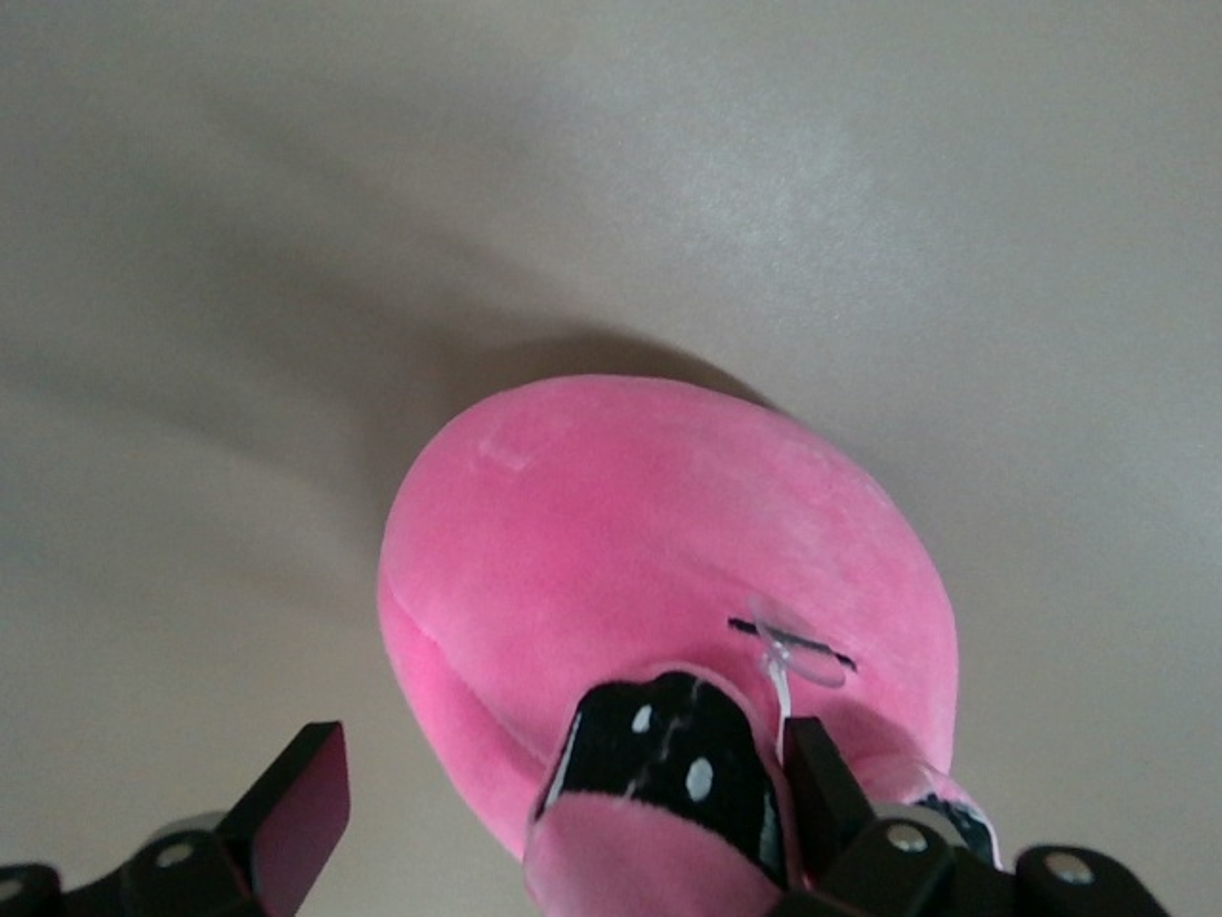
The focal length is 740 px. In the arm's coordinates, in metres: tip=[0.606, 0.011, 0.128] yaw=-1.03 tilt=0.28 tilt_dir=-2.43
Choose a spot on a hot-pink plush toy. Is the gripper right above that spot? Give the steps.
Hot-pink plush toy: at (638, 572)
Spot straight below the gripper: (566, 730)
Gap right in the picture ≈ 0.018 m
Gap up in the picture ≈ 0.023 m
Picture right, in the arm's axes = (cos(yaw), sin(yaw)) = (cos(-1.03), sin(-1.03)) = (0.515, -0.857)
Picture up, in the arm's axes = (-sin(yaw), cos(yaw)) = (0.857, 0.515)
Move = gap right · picture right + gap up · picture up = 0.018 · (0.515, -0.857) + 0.023 · (0.857, 0.515) = (0.029, -0.004) m
New position = tip + move = (0.606, 0.011) + (0.029, -0.004) = (0.635, 0.007) m
Length of the move = √(0.029² + (-0.004)²) = 0.029 m
Lined up (within 0.02 m)? 0.029 ≥ 0.02, so no
